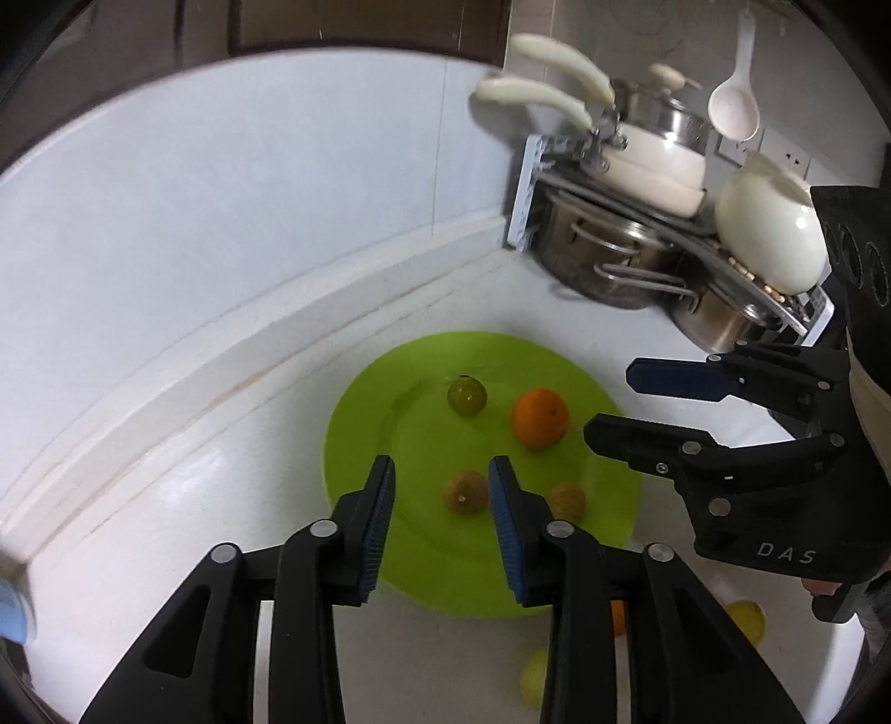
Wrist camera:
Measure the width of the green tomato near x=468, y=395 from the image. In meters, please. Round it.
0.03 m
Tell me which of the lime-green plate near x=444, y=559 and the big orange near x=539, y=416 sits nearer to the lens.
the lime-green plate
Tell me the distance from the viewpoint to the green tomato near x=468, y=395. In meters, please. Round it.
0.24 m
